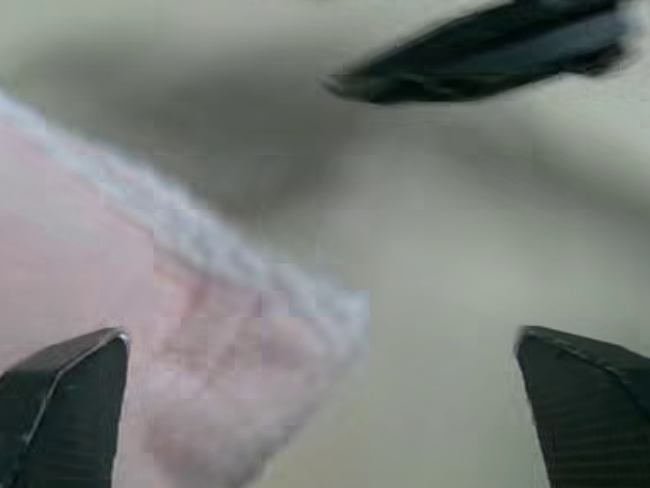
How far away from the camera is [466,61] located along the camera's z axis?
167 millimetres

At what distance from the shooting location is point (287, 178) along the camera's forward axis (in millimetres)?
239

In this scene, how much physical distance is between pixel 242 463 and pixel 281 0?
10.35 inches

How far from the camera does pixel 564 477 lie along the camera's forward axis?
0.296 ft

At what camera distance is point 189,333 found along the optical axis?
0.525ft

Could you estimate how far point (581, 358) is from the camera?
0.086 metres

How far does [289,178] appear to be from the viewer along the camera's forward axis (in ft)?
0.787

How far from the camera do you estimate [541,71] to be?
6.95 inches

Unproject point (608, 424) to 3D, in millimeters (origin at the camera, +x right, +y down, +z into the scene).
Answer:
(32, 21, 78)

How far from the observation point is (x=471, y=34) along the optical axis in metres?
0.168

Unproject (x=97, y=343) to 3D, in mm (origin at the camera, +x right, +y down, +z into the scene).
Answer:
(-31, 14, 89)

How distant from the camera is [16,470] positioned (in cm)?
5.8

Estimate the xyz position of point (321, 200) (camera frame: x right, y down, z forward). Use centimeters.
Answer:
(-0.2, -1.5, 23.9)
